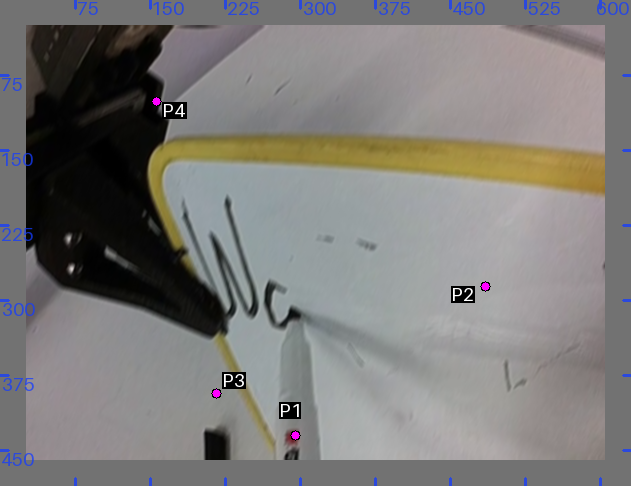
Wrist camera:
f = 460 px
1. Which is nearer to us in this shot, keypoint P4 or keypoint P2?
keypoint P2
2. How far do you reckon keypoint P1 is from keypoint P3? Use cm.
24.0
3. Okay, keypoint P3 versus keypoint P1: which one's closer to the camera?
keypoint P1
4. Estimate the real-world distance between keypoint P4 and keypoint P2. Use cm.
16.7
